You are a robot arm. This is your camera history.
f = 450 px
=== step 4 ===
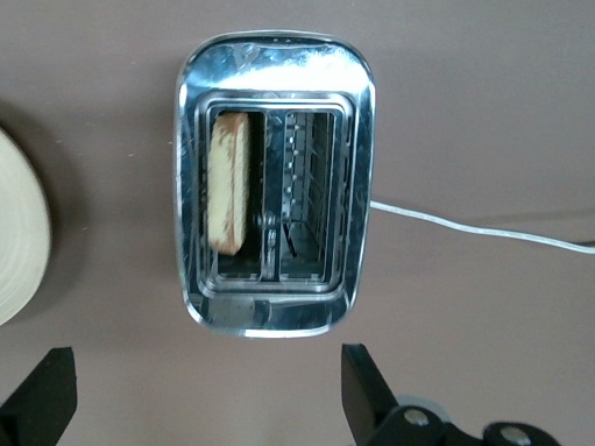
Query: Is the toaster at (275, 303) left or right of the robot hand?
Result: right
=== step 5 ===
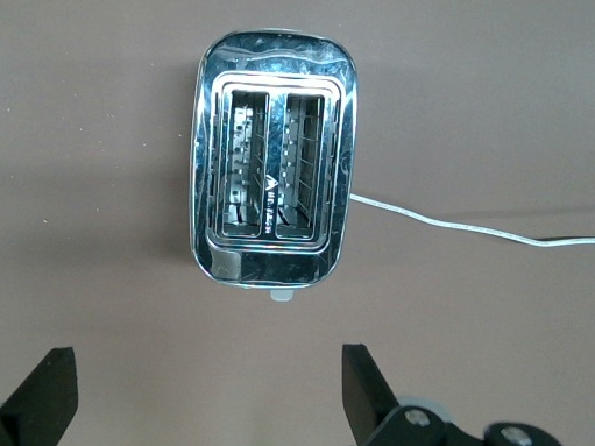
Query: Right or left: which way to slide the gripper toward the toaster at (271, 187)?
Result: right
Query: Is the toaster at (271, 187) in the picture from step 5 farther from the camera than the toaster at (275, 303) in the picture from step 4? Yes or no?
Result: yes
